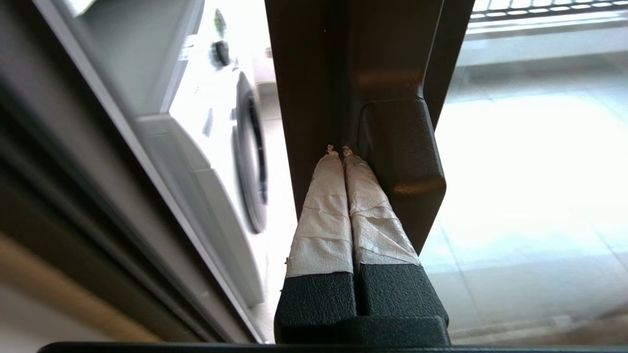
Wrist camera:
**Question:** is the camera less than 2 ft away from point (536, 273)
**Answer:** No.

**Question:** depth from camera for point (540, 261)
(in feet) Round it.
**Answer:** Approx. 4 ft.

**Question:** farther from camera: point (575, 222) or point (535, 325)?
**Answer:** Point (575, 222).

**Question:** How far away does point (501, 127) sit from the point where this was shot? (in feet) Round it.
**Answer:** Approx. 6 ft.

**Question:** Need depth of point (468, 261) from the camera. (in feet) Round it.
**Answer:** Approx. 4 ft.

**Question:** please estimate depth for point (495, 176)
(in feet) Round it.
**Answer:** Approx. 5 ft.

